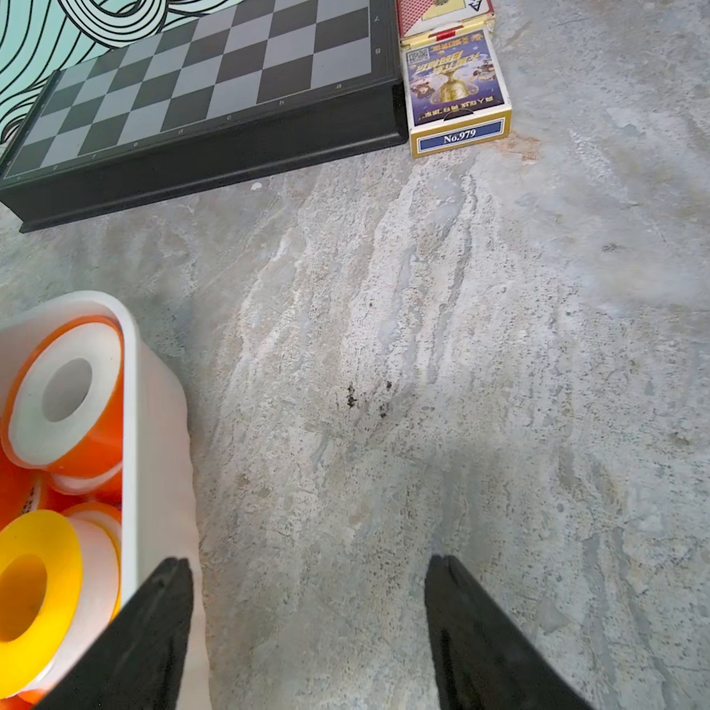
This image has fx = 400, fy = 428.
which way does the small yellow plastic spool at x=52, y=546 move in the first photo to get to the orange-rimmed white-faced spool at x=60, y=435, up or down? up
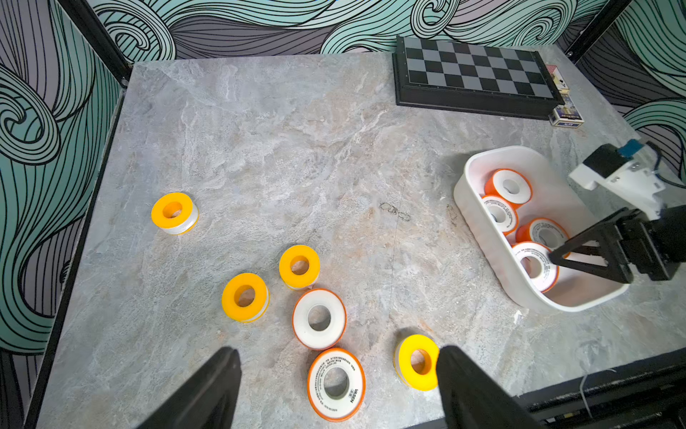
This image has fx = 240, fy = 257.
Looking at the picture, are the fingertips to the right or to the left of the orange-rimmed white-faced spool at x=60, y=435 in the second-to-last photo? right
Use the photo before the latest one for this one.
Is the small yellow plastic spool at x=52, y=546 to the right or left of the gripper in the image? left
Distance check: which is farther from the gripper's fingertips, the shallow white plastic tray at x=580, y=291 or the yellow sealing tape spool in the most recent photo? shallow white plastic tray
